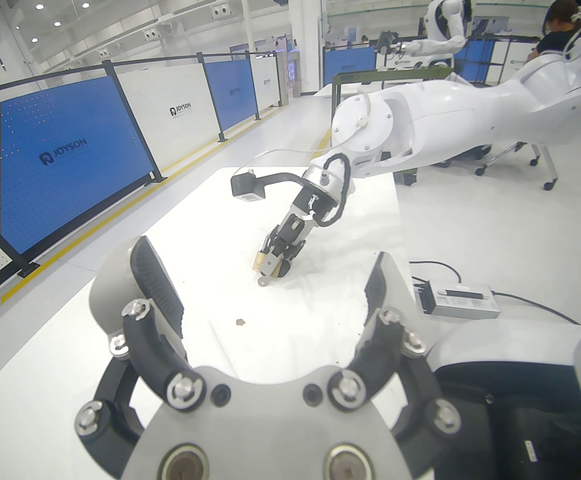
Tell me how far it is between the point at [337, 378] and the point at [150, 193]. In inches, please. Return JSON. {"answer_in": 102}
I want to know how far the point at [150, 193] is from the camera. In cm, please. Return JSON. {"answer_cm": 223}
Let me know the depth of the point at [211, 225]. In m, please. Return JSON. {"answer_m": 0.53}
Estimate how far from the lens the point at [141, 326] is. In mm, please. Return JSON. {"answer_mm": 75}
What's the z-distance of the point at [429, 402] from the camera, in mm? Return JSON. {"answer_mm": 60}
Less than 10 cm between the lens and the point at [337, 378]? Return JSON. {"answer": true}
